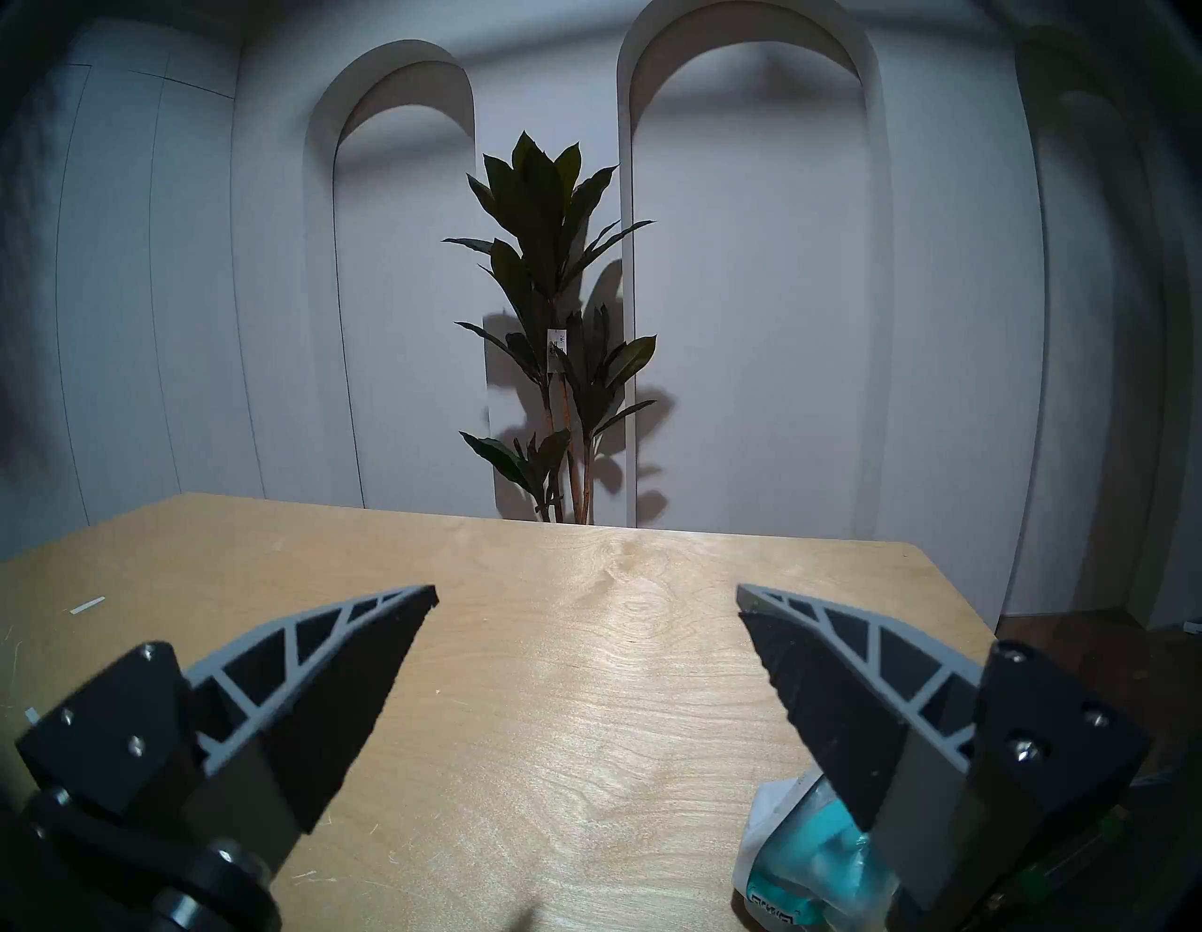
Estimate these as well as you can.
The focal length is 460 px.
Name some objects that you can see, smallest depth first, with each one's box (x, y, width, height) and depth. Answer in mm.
- teal plastic package: [732, 768, 165, 164]; 127 mm
- green potted plant: [444, 132, 211, 391]; 1405 mm

